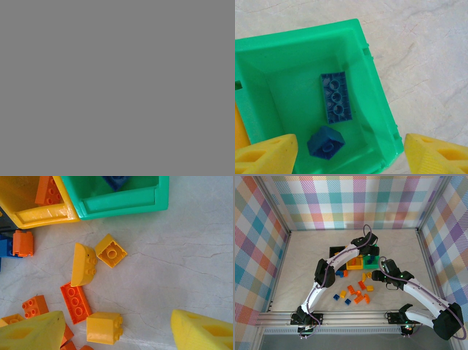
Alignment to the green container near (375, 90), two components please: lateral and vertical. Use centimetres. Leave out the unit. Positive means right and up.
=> [2.5, 0.6]
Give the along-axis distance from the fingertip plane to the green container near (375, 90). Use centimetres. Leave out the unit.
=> 6.0
